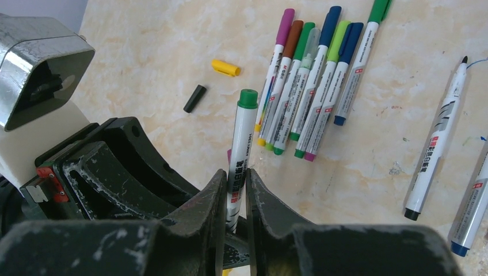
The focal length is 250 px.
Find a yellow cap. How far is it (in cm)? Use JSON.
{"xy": [225, 68], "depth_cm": 30.8}
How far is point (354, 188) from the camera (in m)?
0.224
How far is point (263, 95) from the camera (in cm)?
27.6
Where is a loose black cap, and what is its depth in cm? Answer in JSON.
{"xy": [195, 98], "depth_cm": 32.8}
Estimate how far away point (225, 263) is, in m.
0.157
